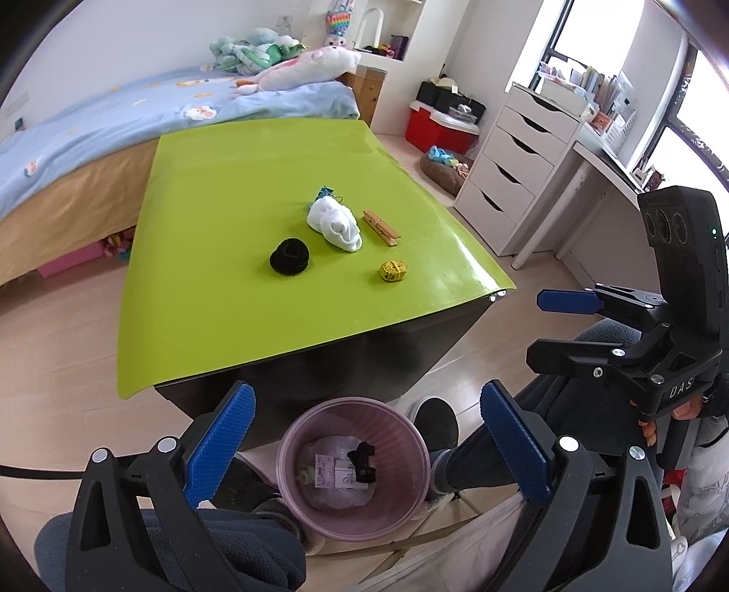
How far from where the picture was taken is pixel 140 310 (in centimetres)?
19.9

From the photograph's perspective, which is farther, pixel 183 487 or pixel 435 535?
pixel 435 535

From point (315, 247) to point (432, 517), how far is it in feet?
1.620

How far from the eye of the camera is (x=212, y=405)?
0.233m

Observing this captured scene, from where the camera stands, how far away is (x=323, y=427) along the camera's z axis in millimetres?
447

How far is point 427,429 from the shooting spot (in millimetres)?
537

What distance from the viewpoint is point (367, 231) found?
331 millimetres

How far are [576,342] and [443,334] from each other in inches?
9.74

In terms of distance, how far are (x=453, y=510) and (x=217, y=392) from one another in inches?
20.69

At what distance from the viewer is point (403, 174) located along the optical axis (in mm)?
468

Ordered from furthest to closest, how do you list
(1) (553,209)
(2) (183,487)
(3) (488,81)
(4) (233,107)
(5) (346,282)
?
(3) (488,81) > (1) (553,209) > (4) (233,107) > (5) (346,282) > (2) (183,487)

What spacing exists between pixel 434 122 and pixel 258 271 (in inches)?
66.26

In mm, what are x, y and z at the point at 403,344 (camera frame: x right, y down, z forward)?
(40, 41, 315)

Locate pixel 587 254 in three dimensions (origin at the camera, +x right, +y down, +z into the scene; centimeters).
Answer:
(116.3, -28.3, 112.9)

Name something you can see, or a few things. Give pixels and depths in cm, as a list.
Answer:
- black scrap (362, 460): 47.1 cm

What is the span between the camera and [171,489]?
0.152 ft

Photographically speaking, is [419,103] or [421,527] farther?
[419,103]

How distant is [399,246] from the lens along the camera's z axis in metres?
0.329
